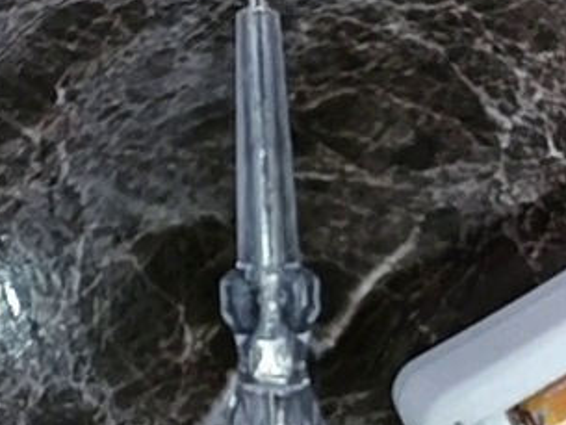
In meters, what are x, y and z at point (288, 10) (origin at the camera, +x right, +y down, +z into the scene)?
(0.001, -0.030, 0.092)

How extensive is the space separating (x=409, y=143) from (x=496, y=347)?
3.3cm

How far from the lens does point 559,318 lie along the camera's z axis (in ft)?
0.246

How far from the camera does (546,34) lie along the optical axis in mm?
94

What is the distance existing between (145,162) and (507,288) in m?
0.058

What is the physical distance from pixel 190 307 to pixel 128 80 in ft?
0.113

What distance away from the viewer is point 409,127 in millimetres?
93

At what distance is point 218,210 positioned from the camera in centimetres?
9.2

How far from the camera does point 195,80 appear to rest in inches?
3.61

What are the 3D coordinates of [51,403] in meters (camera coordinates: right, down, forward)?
(-0.036, 0.029, 0.090)

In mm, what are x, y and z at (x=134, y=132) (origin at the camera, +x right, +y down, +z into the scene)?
(-22, -12, 91)

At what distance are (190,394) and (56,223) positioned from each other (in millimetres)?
32

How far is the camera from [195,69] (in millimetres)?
92

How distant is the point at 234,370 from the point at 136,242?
0.93 inches

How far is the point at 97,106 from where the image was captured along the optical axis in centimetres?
9.1

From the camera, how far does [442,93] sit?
0.093 m

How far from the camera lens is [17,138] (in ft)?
0.297
